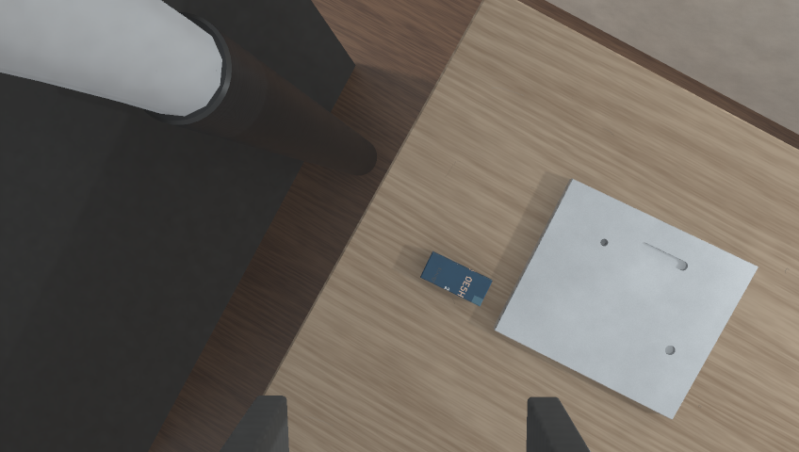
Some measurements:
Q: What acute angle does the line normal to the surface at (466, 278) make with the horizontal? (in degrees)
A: 90
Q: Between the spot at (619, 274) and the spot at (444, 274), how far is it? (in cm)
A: 13
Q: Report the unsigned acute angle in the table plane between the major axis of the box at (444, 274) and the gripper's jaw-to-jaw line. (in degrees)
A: 26
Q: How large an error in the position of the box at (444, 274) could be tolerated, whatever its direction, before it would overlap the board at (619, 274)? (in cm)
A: 2
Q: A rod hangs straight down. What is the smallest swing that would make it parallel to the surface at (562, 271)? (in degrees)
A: 90
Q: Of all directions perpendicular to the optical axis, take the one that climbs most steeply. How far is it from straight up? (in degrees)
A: 84
